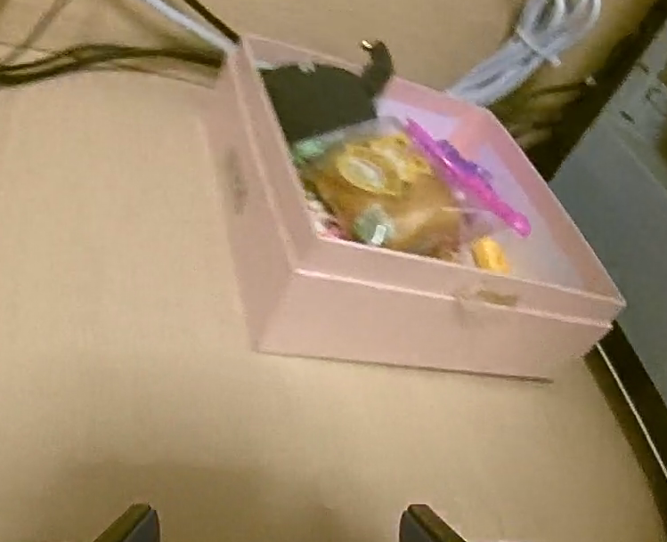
Could you work out the distance between the spot at (403,398) and the spot at (69,487)?
A: 28cm B: 17cm

B: 17cm

Check whether the distance from the camera to the spot at (607,172) exceeds 20cm.
A: No B: Yes

B: Yes

I'm checking: the spot at (403,398) further than 15cm from the camera?
A: Yes B: No

A: Yes

How distant is the spot at (107,28) from the spot at (655,504)?
A: 15cm B: 46cm C: 8cm D: 26cm

B: 46cm

From where this photo was taken, how far away is the spot at (17,101)?
A: 23cm B: 35cm

B: 35cm

How far does the camera sit from the spot at (107,28)?
A: 41cm B: 17cm C: 26cm

A: 41cm

The spot at (655,504) — depth?
A: 36cm B: 55cm C: 84cm

A: 36cm

